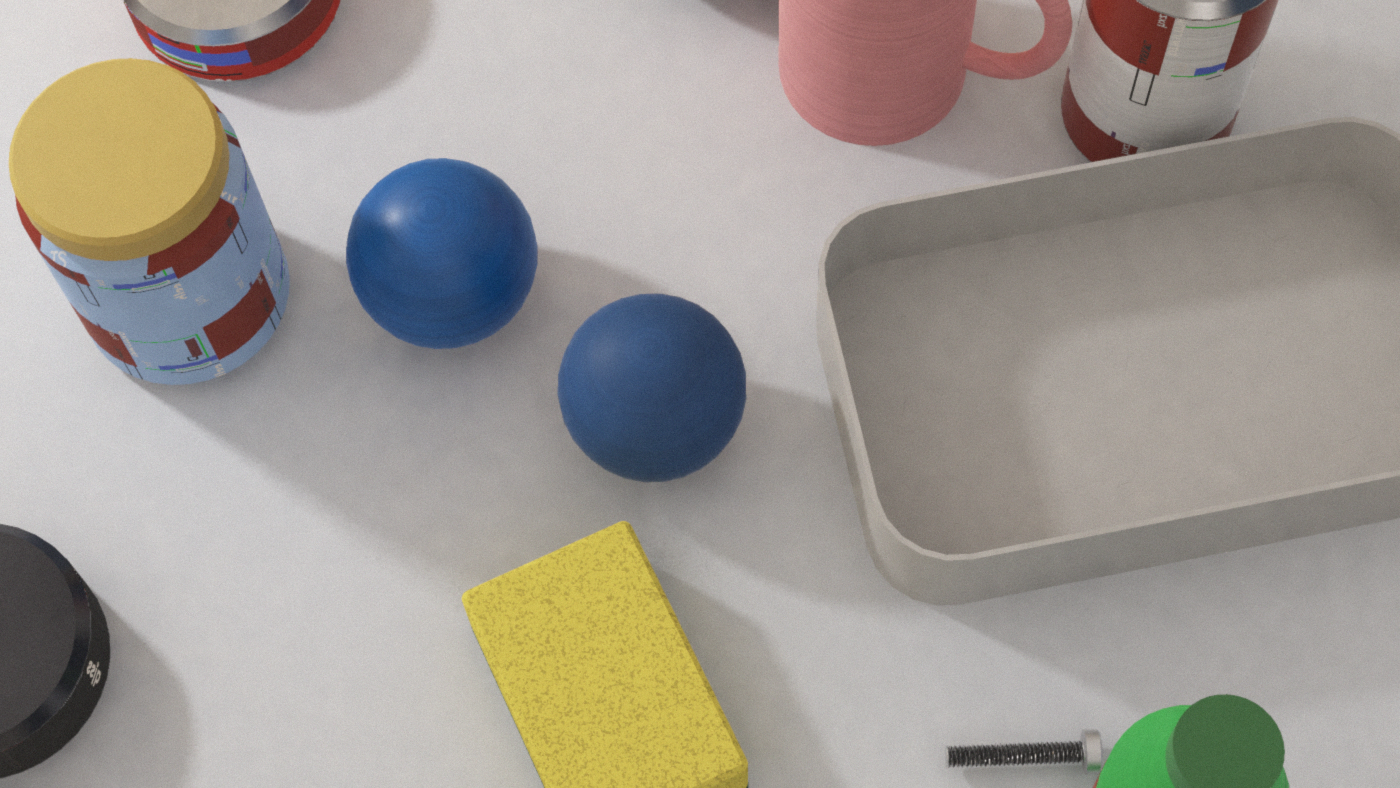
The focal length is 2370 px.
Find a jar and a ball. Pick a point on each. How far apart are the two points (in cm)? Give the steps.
Jar: at (149, 220), depth: about 77.8 cm
Ball: at (652, 387), depth: about 80.4 cm
Difference in the image plane: about 17.3 cm
Depth difference = 80.4 - 77.8 = 2.6 cm
Total distance = sqrt(difference in the image plane^2 + depth difference^2) = sqrt(17.3^2 + 2.6^2) = 17.5 cm
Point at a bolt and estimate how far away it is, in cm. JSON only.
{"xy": [1032, 753], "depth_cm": 80.5}
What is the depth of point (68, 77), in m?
0.801
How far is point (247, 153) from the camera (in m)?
0.918
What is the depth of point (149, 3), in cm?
90.5
